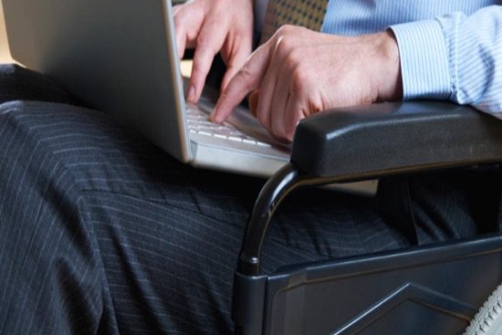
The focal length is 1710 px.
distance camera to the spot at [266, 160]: 72 inches
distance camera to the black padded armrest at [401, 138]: 71 inches
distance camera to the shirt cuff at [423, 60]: 74 inches
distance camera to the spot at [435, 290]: 75 inches
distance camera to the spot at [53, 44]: 81 inches
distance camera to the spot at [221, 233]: 74 inches
